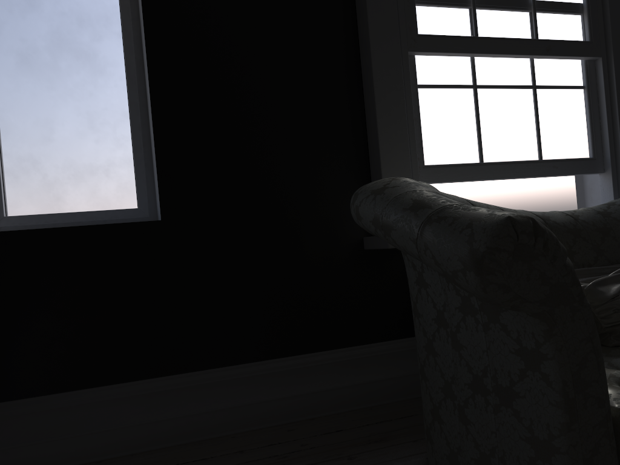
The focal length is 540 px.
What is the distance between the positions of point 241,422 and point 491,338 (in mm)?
1558

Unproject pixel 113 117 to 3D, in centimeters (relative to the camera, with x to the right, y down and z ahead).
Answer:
(-105, -67, 287)

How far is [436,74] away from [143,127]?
5.46ft

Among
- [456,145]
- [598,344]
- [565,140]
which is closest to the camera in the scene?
[598,344]

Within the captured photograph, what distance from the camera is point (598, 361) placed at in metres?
1.32

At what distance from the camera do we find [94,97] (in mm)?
2846

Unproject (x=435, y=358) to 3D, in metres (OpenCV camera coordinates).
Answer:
(0.44, 0.40, 1.88)

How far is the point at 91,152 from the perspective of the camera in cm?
284

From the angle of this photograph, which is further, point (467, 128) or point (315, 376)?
point (467, 128)

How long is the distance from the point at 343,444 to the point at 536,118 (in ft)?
7.37

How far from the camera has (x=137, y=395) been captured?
8.31 ft

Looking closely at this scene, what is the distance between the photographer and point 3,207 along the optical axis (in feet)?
8.74

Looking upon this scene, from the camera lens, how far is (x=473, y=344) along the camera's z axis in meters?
1.61

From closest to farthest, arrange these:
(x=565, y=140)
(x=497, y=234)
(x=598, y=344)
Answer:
(x=497, y=234), (x=598, y=344), (x=565, y=140)

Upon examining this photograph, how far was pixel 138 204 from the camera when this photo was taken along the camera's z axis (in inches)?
113

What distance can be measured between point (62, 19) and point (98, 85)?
1.24 feet

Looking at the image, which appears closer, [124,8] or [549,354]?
[549,354]

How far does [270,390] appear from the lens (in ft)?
8.98

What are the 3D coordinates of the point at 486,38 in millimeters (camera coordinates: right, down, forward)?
(1018, -1181, 3097)

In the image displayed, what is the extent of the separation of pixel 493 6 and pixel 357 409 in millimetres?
2435

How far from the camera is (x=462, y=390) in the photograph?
5.58 ft

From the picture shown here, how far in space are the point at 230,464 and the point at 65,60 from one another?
2182mm

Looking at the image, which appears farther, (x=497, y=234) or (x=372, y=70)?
(x=372, y=70)
